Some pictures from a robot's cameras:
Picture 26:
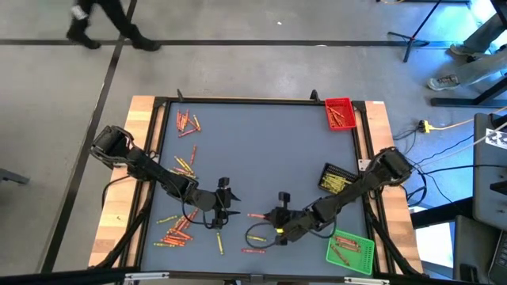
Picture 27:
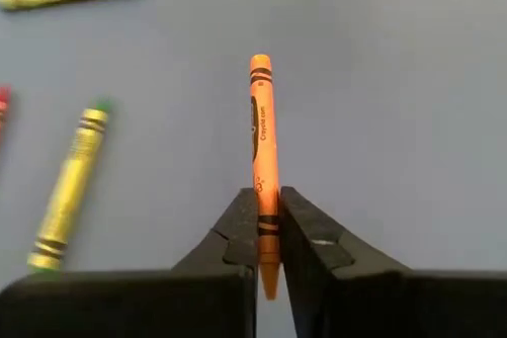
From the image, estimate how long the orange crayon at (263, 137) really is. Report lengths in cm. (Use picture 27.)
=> 9
